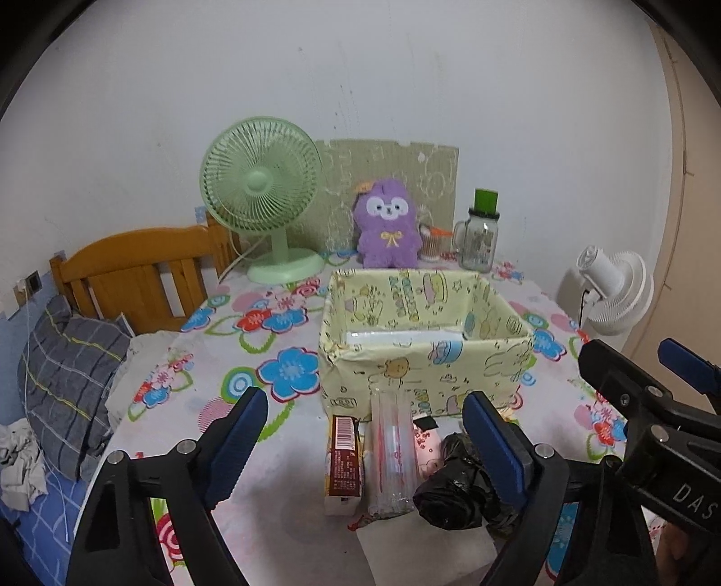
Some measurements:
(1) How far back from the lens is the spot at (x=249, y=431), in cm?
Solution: 8.9 centimetres
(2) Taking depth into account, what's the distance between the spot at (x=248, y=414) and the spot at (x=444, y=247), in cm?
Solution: 62.4 centimetres
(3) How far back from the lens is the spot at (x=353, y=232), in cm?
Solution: 67.7 centimetres
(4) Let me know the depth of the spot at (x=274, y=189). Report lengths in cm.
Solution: 40.7 centimetres
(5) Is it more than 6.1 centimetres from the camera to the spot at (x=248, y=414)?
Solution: yes
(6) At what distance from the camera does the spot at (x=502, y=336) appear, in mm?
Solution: 271 millimetres
